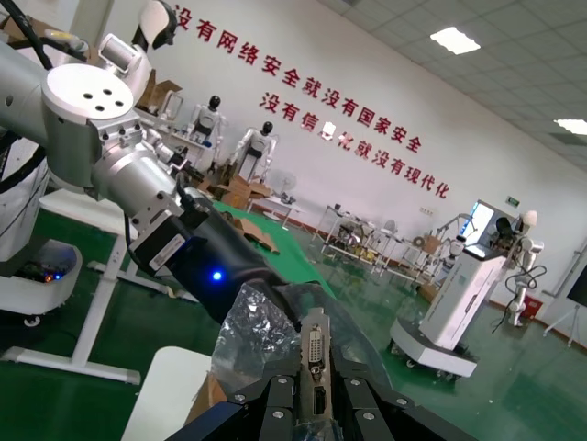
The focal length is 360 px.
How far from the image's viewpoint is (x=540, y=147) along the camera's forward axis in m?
7.629

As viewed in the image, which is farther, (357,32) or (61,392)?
(357,32)

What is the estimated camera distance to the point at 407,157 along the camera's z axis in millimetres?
7262

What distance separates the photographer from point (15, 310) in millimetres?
1552

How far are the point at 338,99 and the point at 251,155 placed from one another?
2.098 metres

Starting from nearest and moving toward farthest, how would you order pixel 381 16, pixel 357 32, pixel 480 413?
pixel 480 413
pixel 381 16
pixel 357 32

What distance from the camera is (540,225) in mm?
7877

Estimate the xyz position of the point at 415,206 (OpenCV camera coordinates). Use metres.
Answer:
(2.475, -0.343, 7.436)

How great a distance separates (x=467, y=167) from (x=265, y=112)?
432.5cm

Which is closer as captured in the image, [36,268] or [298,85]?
[36,268]

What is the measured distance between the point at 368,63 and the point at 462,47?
5.719 ft

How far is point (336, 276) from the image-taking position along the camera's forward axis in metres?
4.962

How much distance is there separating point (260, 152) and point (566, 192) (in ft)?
22.367

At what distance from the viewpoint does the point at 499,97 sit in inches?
262.21

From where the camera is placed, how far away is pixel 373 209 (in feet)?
23.923

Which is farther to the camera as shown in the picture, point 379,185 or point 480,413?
point 379,185

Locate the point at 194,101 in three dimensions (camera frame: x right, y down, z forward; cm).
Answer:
(-175.6, -211.7, 625.9)

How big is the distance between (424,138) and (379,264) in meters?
2.787

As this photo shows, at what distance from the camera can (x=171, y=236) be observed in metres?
0.259

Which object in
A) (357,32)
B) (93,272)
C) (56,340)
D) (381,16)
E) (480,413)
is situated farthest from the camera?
(357,32)

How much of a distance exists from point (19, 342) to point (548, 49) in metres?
6.276

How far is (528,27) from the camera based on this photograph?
14.889 feet

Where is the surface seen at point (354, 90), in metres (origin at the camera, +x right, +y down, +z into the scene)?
(1.125, -2.519, 6.834)
